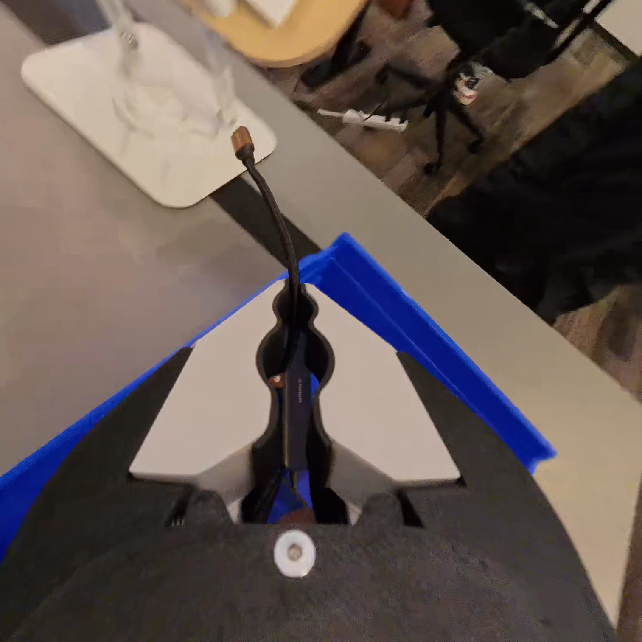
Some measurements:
Query: Depth to the spot at pixel [11, 36], please.
1: 15.5 cm
2: 32.4 cm
3: 7.4 cm
4: 3.6 cm
Result: 2: 32.4 cm
Query: Find the distance between the spot at pixel [105, 134] and the camera.
1: 7.2 cm
2: 32.0 cm
3: 15.2 cm
Result: 2: 32.0 cm
Query: Is the spot at pixel [190, 18] less than 19 cm away from where the picture was taken?
1: Yes
2: No
Result: 2: No
Query: Let me know the depth of the spot at pixel [534, 96].
1: 60.4 cm
2: 95.6 cm
3: 239.5 cm
4: 151.3 cm
Result: 3: 239.5 cm
Query: Tell me: the spot at pixel [640, 249] or the spot at pixel [83, 285], which is nearer the camera?
1: the spot at pixel [640, 249]
2: the spot at pixel [83, 285]
Result: 2: the spot at pixel [83, 285]
Query: Checking: how far is the spot at pixel [528, 207] from my camera right now?
1: 92.4 cm
2: 61.0 cm
Result: 2: 61.0 cm
